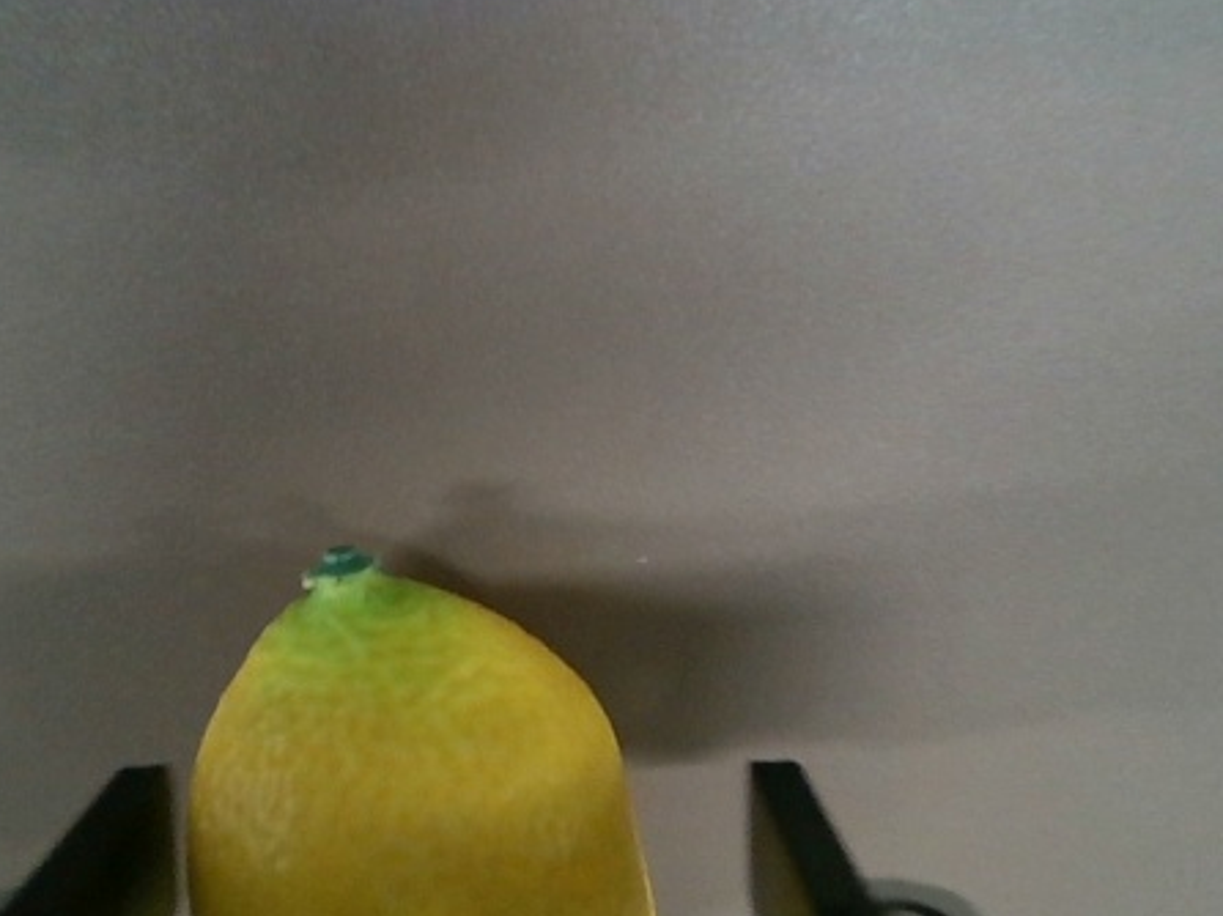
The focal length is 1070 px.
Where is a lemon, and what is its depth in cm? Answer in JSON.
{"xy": [420, 876], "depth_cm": 12.1}
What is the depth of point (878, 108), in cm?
13.5
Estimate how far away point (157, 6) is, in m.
0.130
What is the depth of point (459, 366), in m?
0.150
